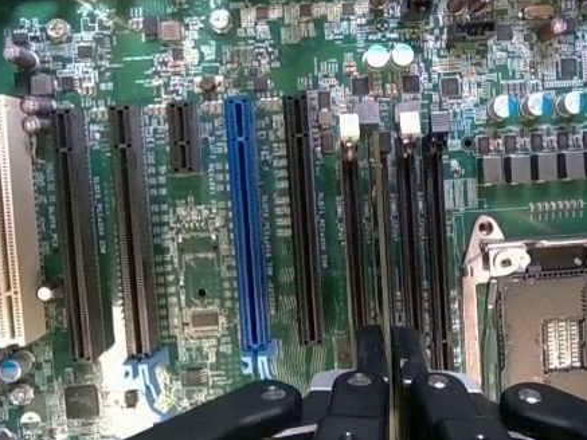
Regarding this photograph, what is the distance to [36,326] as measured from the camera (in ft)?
0.648

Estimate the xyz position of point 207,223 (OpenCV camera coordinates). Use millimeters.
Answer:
(-31, 1, 201)

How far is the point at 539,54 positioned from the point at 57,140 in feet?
0.585

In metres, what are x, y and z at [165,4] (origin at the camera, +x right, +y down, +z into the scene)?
(-0.046, -0.079, 0.195)

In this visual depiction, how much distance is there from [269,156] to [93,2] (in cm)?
8.5

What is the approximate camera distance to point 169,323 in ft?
0.673

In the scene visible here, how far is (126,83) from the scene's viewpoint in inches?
7.80

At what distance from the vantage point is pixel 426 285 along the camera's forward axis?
0.196 m

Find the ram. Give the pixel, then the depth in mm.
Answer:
(379, 231), 195 mm

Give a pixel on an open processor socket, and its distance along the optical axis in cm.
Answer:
[560, 333], 19.6 cm

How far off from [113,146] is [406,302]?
0.392 feet

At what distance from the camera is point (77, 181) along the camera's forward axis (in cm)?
19.4

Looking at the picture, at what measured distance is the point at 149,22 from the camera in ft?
0.639

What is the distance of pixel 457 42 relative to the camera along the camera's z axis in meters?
0.190

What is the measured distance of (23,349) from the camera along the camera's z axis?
0.207 meters

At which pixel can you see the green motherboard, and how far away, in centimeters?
(198, 70), 19.7 centimeters

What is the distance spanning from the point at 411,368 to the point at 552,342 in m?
0.101
